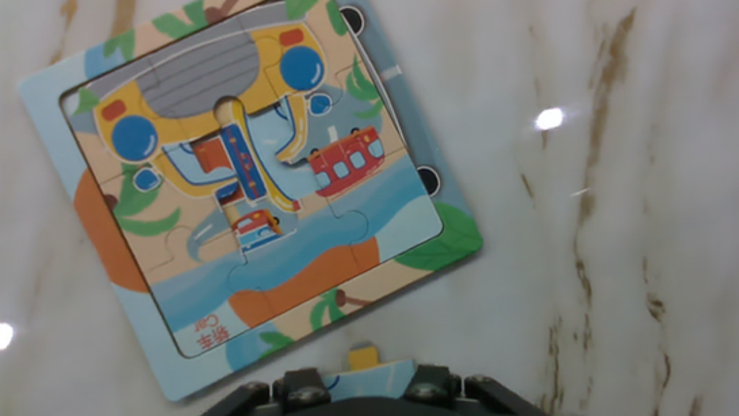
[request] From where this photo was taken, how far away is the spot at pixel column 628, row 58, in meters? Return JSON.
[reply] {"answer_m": 0.269}
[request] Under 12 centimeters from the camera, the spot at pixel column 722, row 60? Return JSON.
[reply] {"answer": false}
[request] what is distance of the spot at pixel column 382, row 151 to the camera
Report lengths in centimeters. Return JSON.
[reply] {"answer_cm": 25.9}
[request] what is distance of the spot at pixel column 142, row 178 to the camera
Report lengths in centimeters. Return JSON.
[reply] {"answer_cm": 25.4}
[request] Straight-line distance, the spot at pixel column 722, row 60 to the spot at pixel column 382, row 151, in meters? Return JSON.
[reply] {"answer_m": 0.158}
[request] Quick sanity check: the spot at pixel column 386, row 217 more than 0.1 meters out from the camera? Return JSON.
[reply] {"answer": true}
